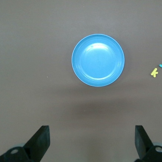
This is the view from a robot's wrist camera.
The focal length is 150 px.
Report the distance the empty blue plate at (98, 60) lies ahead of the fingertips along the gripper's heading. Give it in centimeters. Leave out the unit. 40.5
